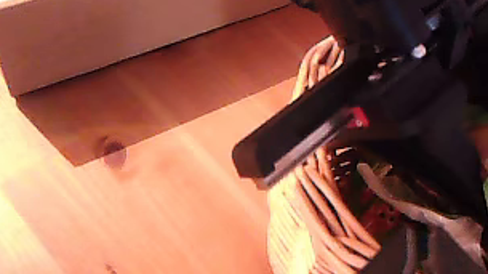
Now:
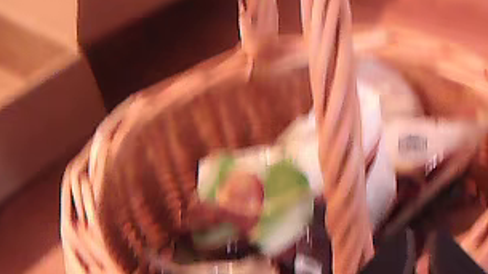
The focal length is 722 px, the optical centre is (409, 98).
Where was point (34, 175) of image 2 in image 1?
[239, 20]
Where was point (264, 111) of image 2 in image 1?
out of view
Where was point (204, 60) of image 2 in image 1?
out of view
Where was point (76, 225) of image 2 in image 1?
hidden
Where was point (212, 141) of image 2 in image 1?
hidden
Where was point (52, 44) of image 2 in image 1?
out of view
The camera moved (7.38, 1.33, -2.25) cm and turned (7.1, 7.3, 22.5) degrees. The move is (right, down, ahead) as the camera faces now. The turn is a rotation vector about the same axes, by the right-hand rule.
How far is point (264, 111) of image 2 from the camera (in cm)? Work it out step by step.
Match in image 1: out of view, so can't triangulate
Estimated depth ≈ 40.1 cm
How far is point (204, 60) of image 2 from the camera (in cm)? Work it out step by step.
Match in image 1: out of view, so can't triangulate
Estimated depth ≈ 56.8 cm
